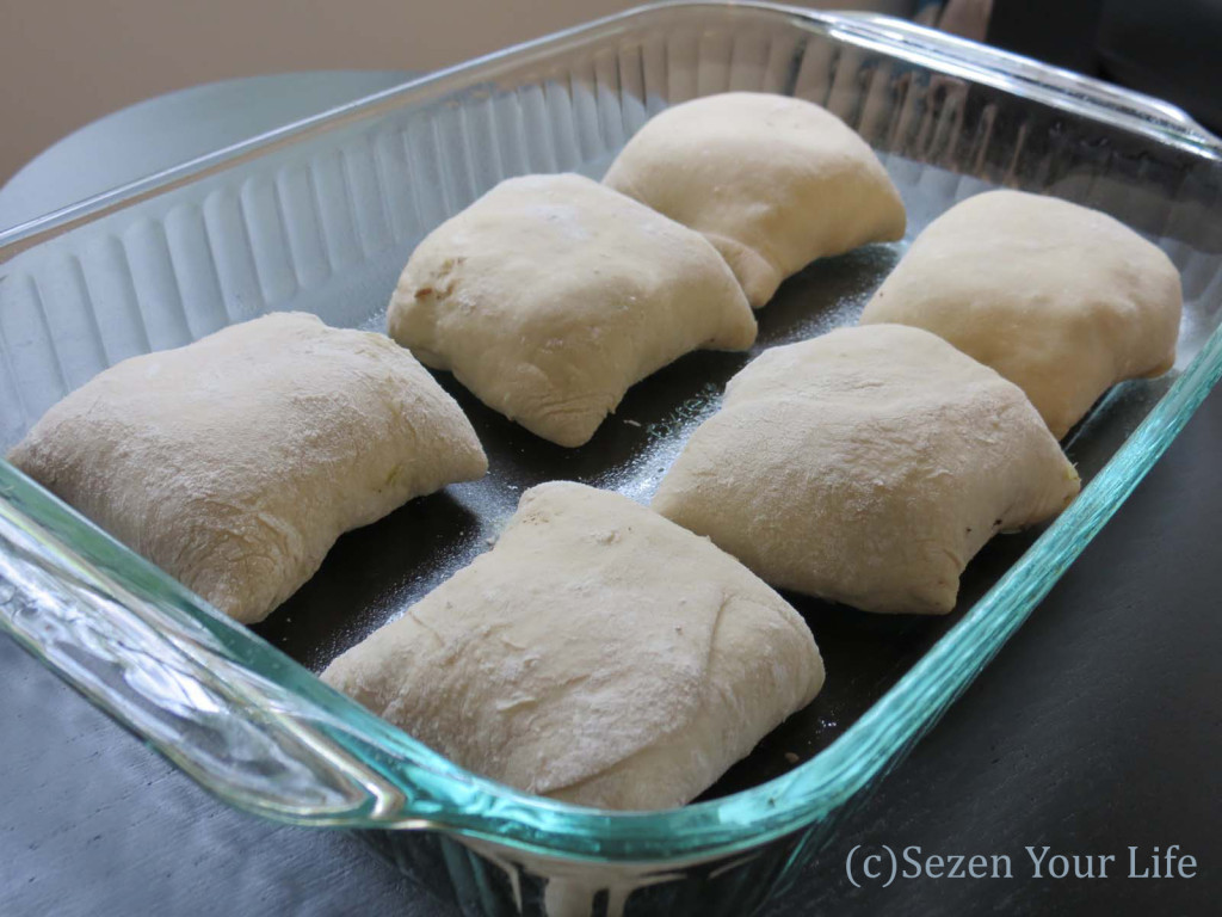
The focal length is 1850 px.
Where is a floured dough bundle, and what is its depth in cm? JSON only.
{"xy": [591, 658], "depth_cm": 37.5}
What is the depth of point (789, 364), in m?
0.471
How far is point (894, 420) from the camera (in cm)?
44.0
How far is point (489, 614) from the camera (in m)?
0.388
